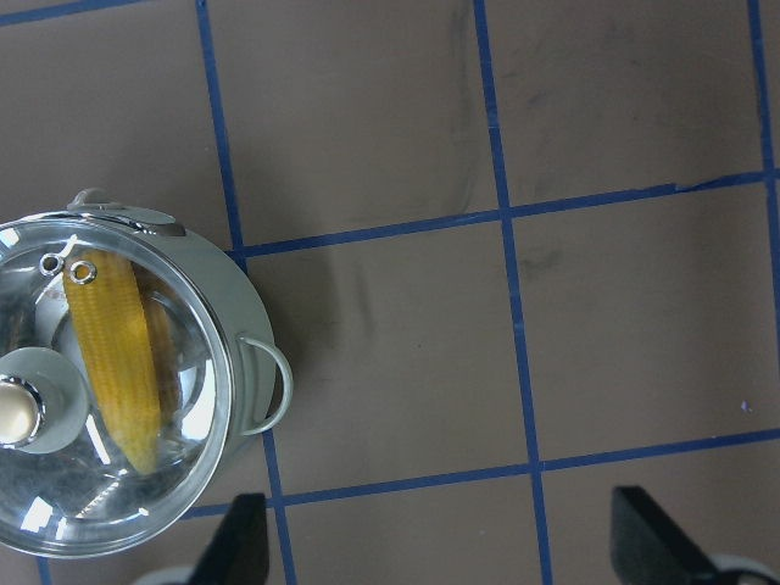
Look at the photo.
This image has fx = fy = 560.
Prompt: Need the vertical delta between the gripper's pointing axis and the corn @ (x=106, y=310) in end-effector coordinates. [cm] Answer in a sentence.
Response: According to the wrist camera, the corn @ (x=106, y=310) sits relative to the claw's center line at 2.0 cm up.

Prompt: Camera view: the pot @ (x=141, y=358) left or right of the gripper? Answer in a sentence.
Response: Compared with the jaws, the pot @ (x=141, y=358) is off to the left.

Prompt: Camera view: the corn @ (x=106, y=310) left or right of the gripper? Answer in a sentence.
Response: Measured against the claw, the corn @ (x=106, y=310) lies left.

Prompt: Project the fingertip-to-pot @ (x=141, y=358) vector onto the approach axis: how long is it? [cm] Answer in a sentence.
Response: Measured along the approach axis, the fingertips are short of the pot @ (x=141, y=358) by 28.2 cm.

